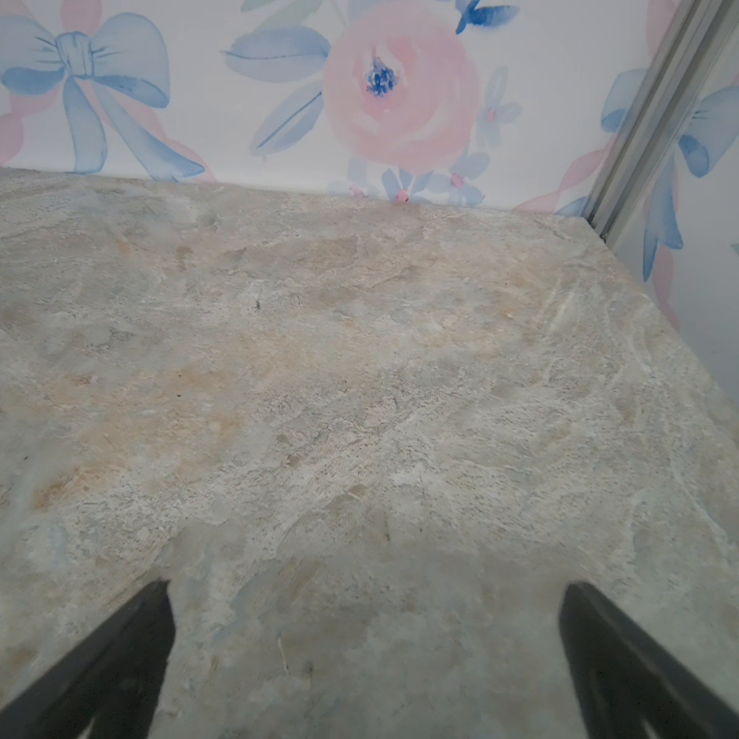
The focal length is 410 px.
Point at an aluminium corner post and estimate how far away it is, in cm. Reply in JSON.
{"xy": [641, 114], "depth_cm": 39.6}
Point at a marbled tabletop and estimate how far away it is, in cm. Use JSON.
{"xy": [321, 383], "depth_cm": 24.0}
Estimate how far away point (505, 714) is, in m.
0.149
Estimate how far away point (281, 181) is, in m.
0.420
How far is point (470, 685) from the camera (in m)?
0.154
